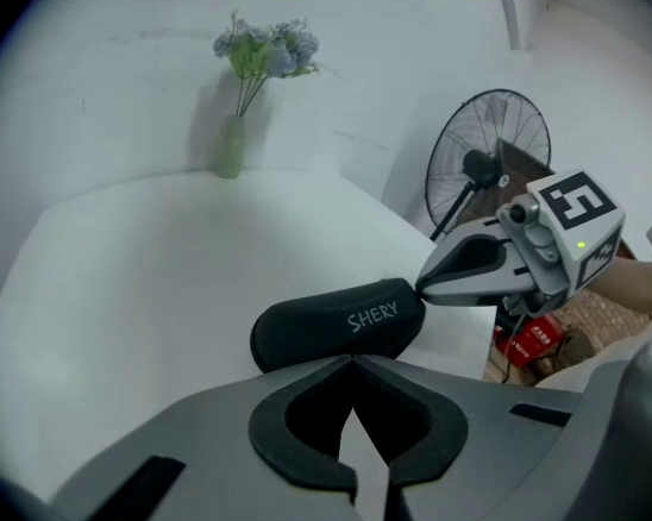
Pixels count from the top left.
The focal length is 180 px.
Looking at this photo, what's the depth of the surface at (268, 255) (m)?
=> 0.219 m.
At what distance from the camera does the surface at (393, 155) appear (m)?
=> 0.662 m.
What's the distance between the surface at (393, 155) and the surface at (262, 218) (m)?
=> 0.659 m.
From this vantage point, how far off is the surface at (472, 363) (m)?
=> 0.164 m.
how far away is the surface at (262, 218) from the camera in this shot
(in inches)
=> 10.8 in.
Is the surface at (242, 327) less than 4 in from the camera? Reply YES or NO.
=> NO.
